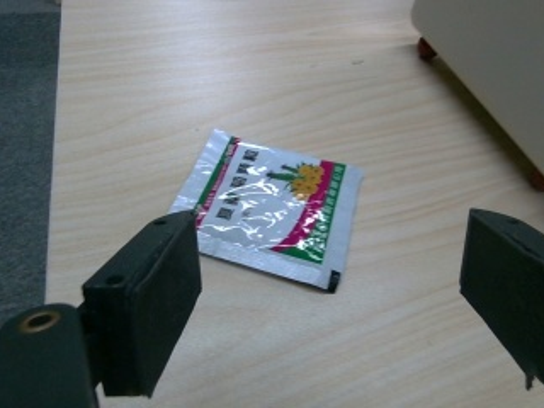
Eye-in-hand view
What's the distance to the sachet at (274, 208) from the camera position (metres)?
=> roughly 0.175 m
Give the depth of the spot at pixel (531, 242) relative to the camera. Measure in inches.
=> roughly 2.9 in
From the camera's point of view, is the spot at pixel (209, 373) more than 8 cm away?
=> yes
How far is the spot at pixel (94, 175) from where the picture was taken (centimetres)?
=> roughly 18.7 cm
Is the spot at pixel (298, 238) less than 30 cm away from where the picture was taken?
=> yes
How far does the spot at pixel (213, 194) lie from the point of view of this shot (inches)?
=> roughly 7.1 in
